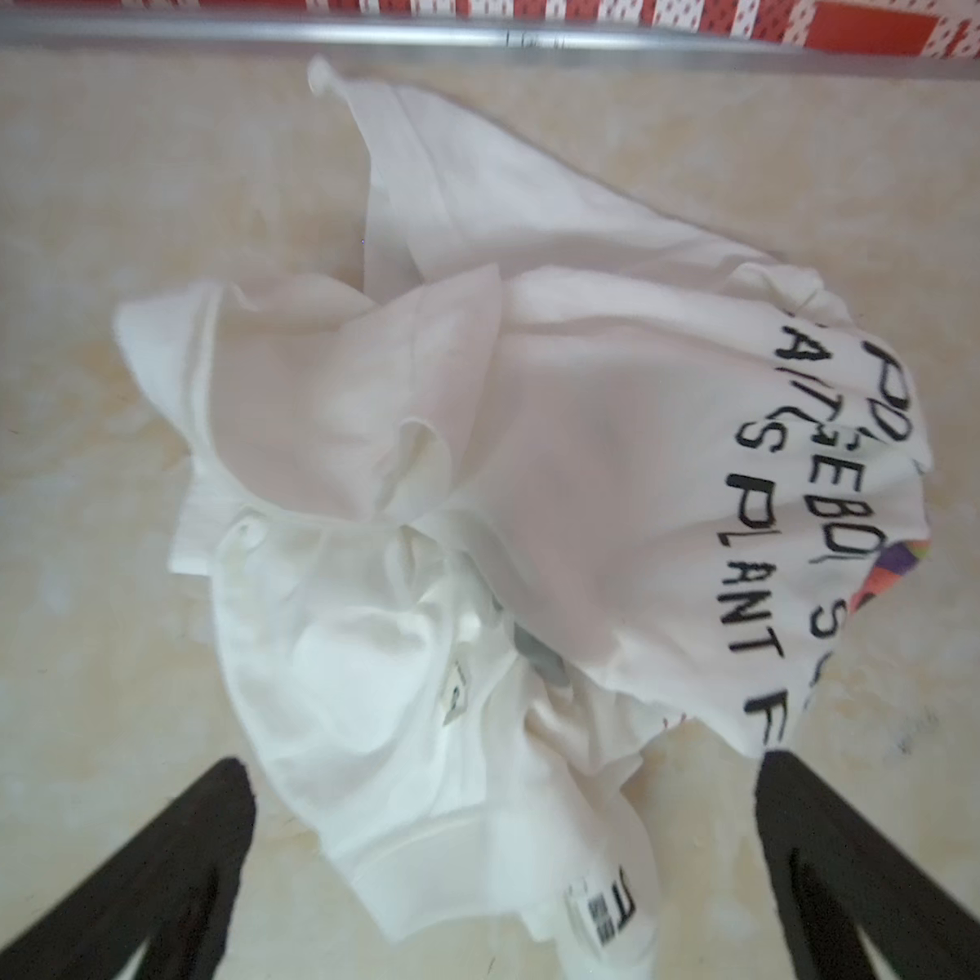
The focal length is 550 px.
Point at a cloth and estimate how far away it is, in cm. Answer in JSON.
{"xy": [482, 509], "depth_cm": 14.9}
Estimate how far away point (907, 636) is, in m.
0.22
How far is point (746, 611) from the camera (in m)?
0.18
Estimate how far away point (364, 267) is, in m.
0.26
